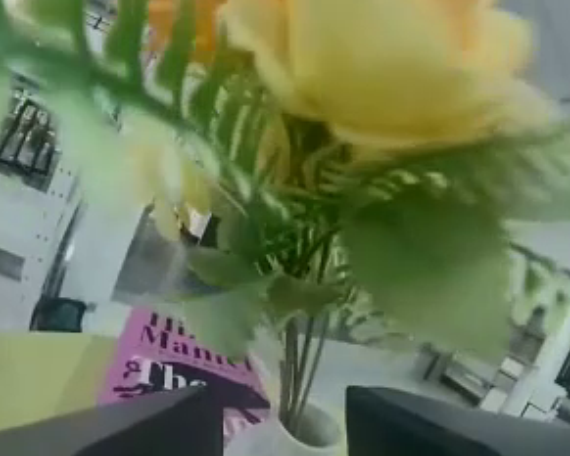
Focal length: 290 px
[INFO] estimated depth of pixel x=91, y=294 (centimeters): 114.1
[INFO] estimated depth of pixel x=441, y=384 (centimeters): 293.2
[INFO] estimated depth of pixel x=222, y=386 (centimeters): 27.9
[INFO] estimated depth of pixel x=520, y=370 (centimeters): 221.1
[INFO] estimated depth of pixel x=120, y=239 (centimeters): 117.1
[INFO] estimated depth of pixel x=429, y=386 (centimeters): 281.2
